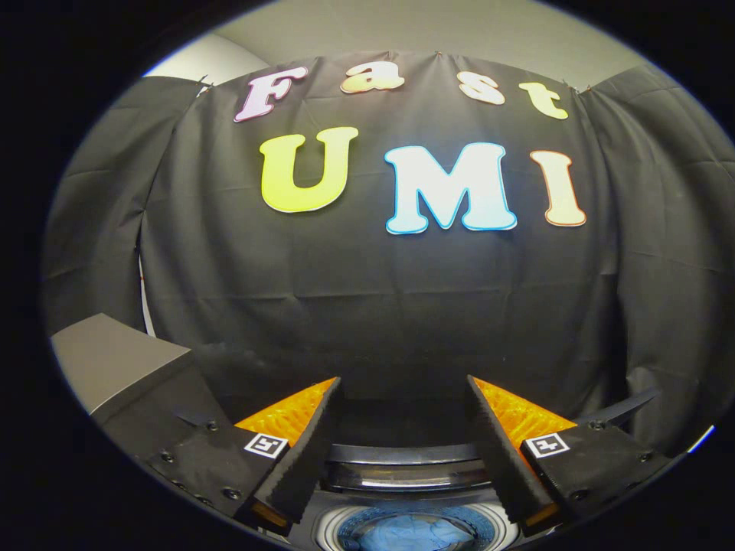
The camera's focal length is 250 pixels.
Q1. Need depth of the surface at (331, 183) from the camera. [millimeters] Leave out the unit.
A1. 664

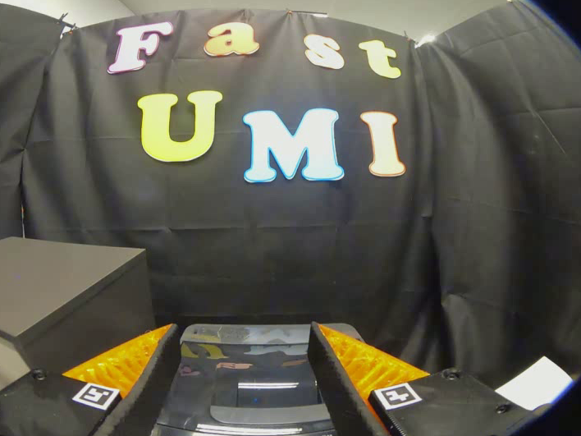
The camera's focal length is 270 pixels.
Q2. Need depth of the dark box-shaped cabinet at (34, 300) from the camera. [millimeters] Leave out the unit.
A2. 164

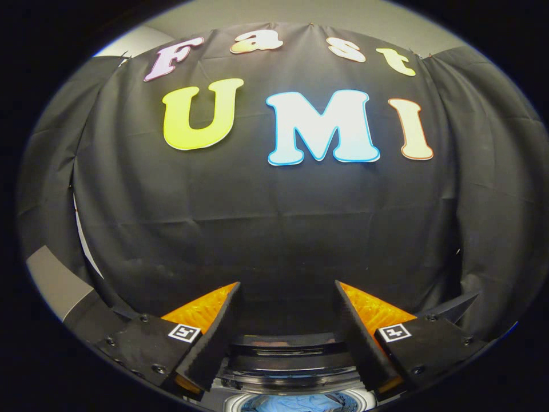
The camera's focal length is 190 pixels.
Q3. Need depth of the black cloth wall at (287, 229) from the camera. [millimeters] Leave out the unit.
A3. 586

